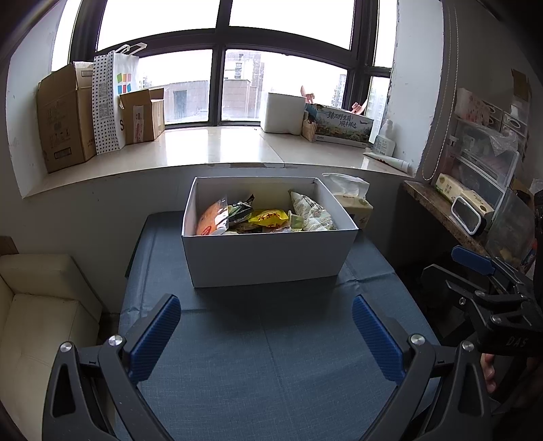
- the blue table seen at (x=265, y=366) depth estimate (metres): 0.26
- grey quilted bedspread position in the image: grey quilted bedspread not found
